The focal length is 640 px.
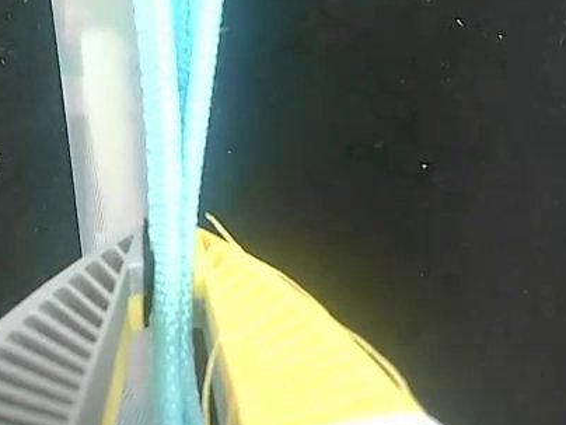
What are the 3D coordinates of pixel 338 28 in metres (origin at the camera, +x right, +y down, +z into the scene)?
(0.021, -0.068, 0.235)

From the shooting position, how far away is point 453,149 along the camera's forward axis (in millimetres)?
263

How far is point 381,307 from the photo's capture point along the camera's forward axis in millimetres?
268

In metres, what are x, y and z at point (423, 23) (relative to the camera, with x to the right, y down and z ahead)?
(0.054, -0.073, 0.247)

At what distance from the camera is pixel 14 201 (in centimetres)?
20.6

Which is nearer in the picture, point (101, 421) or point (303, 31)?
point (101, 421)

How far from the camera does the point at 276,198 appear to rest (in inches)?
9.48

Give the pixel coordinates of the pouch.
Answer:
(170, 39)

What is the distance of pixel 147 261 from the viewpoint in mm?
125

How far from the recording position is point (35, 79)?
200 mm

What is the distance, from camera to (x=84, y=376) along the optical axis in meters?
0.090

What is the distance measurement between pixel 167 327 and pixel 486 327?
0.195 m

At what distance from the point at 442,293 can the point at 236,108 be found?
0.119 meters

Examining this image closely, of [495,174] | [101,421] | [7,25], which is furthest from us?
[495,174]

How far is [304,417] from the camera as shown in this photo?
0.280 ft

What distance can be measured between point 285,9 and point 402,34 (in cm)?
4.9

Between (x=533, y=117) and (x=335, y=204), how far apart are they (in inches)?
3.69

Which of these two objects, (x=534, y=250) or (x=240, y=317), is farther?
(x=534, y=250)
